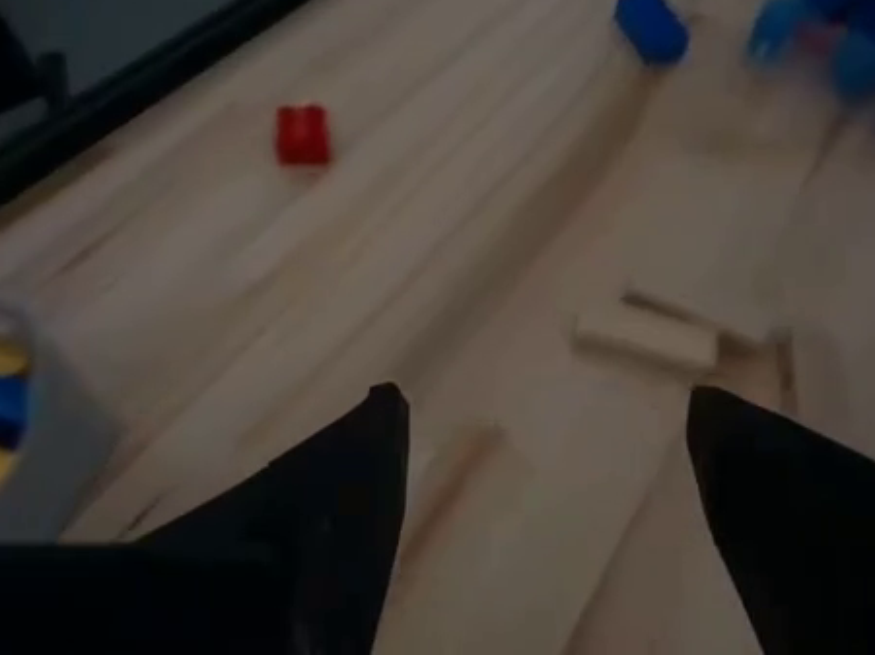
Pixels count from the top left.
If y grows downward from the top of the photo, does the blue block at pixel column 656, row 32 have a smaller y than the small tan wooden block at pixel column 621, row 327?
=> yes
Scanning upward from the bottom edge of the image, which of the small tan wooden block at pixel column 621, row 327 or the blue block at pixel column 656, row 32 do you hit last?
=> the blue block
To make more packing room between the gripper and the blue block at pixel column 656, row 32, which direction should the blue block at pixel column 656, row 32 be pushed, as seen from the camera, right or left?
=> right
If the robot was trying to centre the blue block at pixel column 656, row 32, did its aim overshoot to the right?
=> no
